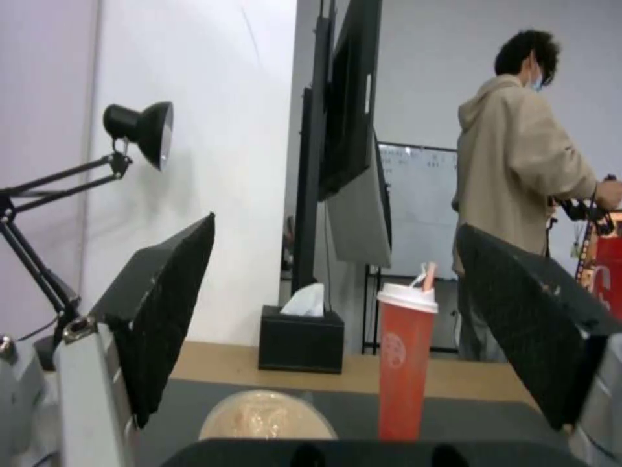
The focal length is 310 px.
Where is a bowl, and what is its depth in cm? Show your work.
Location: (266, 415)
Opposite edges: (207, 415), (321, 413)
Span in the image = √((321 - 207)² + (415 - 413)²) = 114 px
Real span ≈ 14.2 cm
Depth = focal length × real span / span in the image = 310 × 14.2 / 114 = 38.6 cm
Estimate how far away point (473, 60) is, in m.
3.052
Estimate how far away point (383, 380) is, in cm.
46.1
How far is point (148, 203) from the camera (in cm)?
85.8
